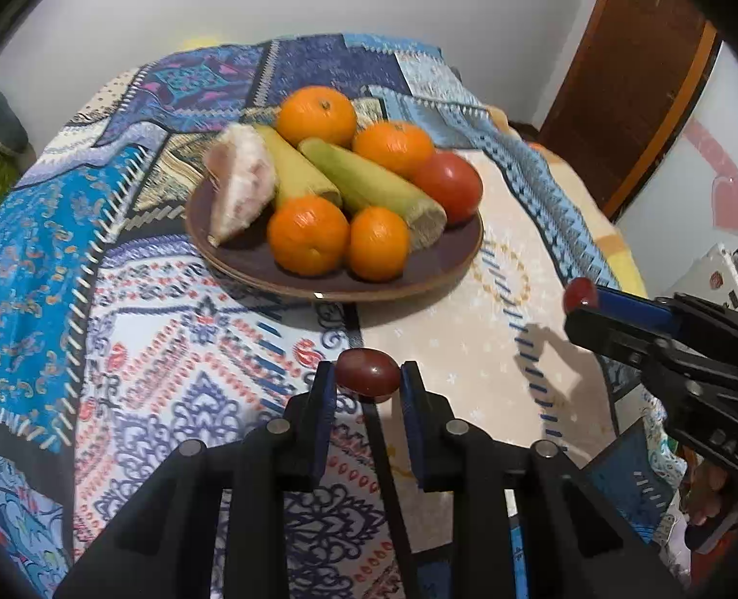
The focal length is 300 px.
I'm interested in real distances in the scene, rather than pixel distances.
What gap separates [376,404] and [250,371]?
6.2cm

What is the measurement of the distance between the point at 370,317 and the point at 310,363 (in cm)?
3.9

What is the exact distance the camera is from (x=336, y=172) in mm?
168

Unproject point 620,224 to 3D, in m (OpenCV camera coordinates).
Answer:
(1.074, -0.316, 0.901)

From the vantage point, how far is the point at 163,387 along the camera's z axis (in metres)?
0.116

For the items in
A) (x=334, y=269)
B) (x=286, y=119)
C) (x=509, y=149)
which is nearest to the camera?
(x=334, y=269)

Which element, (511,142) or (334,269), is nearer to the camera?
(334,269)

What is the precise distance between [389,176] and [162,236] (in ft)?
0.486

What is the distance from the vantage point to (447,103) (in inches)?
13.51

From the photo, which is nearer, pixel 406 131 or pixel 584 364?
pixel 584 364

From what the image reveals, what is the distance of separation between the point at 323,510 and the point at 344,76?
17.52 inches

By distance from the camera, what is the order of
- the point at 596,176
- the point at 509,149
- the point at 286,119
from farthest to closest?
the point at 596,176
the point at 509,149
the point at 286,119

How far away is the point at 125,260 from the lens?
0.142 metres

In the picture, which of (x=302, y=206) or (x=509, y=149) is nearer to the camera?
(x=302, y=206)

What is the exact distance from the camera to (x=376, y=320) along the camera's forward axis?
155 mm

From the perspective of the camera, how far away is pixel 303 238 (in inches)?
4.82

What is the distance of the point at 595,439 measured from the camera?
0.442 ft

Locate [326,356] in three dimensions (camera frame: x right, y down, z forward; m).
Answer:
(-0.021, 0.028, 0.143)

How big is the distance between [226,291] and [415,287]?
0.329 feet

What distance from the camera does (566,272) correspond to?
203 mm

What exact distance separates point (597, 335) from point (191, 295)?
200 millimetres

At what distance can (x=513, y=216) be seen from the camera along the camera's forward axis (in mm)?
222

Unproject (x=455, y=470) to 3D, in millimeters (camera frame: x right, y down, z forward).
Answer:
(23, 45, 66)
